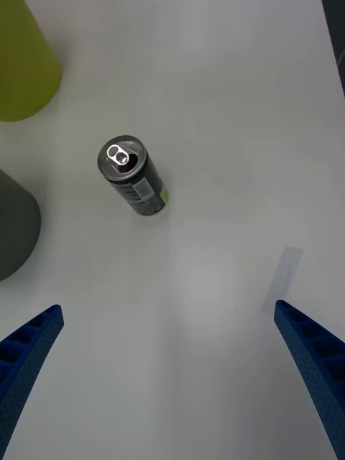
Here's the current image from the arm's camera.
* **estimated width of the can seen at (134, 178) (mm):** 48
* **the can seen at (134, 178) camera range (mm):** 285
